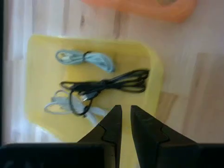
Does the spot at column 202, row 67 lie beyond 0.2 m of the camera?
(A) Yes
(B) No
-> B
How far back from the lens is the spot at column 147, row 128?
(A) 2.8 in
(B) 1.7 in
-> A
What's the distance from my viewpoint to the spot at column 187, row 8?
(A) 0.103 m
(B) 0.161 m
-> B
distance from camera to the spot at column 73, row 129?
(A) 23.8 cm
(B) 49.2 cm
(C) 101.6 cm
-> A
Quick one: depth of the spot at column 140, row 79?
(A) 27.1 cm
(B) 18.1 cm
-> B
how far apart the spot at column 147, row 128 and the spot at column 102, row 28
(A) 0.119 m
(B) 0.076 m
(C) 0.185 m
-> C
